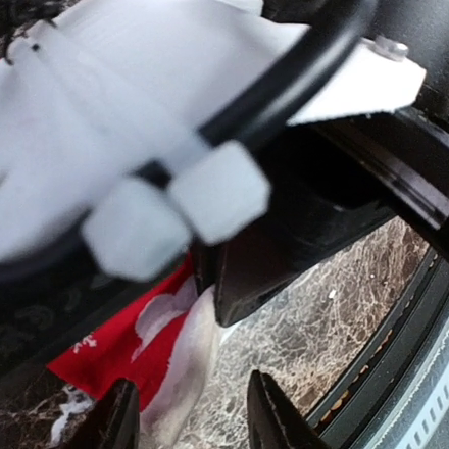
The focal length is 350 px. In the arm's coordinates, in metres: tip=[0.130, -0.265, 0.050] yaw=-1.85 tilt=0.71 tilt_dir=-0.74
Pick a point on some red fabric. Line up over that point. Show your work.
Red fabric: pixel (102, 359)
Spot straight below the gripper: (178, 377)
Gap right in the image ≈ -0.021 m
Gap up in the image ≈ 0.001 m
Image right, in the arm's axes = (cos(yaw), sin(yaw)) = (cos(-1.85), sin(-1.85)) = (-0.276, -0.961)
Image up, in the arm's axes = (-sin(yaw), cos(yaw)) = (0.961, -0.276)
Move = gap right × image right + gap up × image up = -0.021 × (-0.276, -0.961) + 0.001 × (0.961, -0.276) = (0.007, 0.020) m
Goal = tip + move = (0.130, -0.265) + (0.007, 0.020) = (0.137, -0.245) m
Distance to move = √(0.007² + 0.020²) = 0.021 m
Lined up to begin with (within 0.02 m)? 0.021 ≥ 0.02, so no
